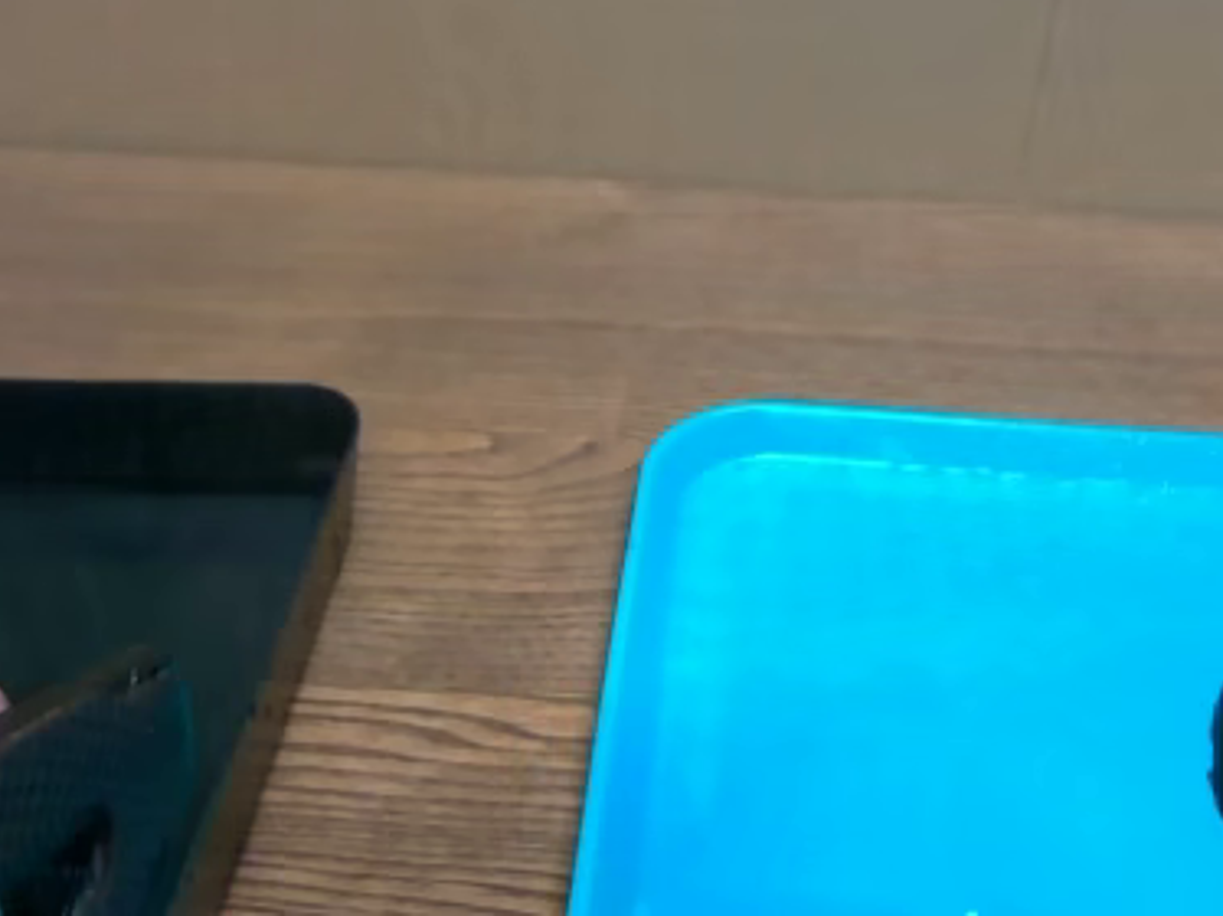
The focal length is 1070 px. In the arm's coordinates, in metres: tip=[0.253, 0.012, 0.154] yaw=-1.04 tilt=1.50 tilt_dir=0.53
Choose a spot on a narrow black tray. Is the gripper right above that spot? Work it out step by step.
Narrow black tray: at (8, 528)
Where the gripper would land: below the image
Error right in the image ≈ -0.216 m
Error up in the image ≈ 0.195 m
Image right, in the arm's axes = (cos(yaw), sin(yaw)) = (cos(-1.04), sin(-1.04)) = (0.506, -0.862)
Image up, in the arm's axes = (-sin(yaw), cos(yaw)) = (0.862, 0.506)
Move = error right * image right + error up * image up = -0.216 * (0.506, -0.862) + 0.195 * (0.862, 0.506) = (0.059, 0.285) m
New position = tip + move = (0.253, 0.012) + (0.059, 0.285) = (0.312, 0.297) m
Length of the move = sqrt(0.059^2 + 0.285^2) = 0.291 m
Lined up (within 0.02 m)? 0.291 >= 0.02, so no
